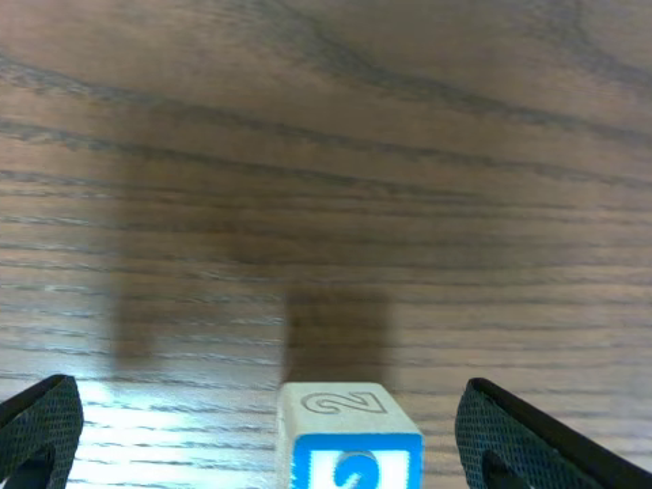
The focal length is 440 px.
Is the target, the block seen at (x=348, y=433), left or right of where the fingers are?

right

